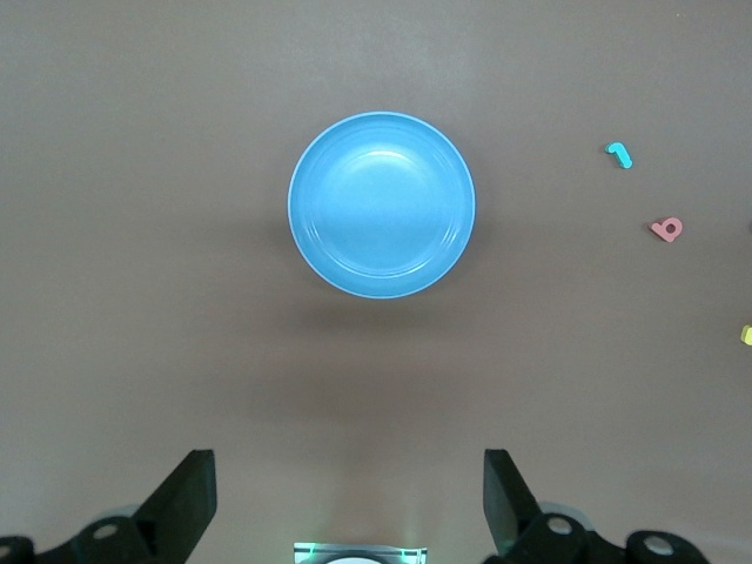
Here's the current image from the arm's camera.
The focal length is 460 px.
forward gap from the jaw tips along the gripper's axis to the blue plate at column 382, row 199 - 14 in.
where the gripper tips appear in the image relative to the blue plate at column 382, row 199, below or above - Below.
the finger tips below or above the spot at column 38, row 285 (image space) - Below.
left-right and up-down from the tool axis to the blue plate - Right: 1 in, up: 5 in.
